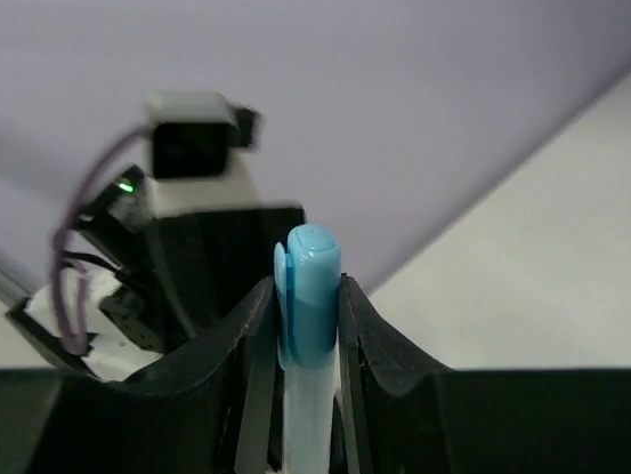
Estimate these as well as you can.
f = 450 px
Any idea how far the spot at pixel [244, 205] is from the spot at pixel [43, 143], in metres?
0.545 m
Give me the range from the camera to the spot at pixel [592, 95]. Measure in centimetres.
70.5 cm
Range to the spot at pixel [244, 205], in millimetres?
238 mm
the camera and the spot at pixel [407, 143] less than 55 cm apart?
no
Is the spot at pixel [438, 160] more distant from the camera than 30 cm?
yes
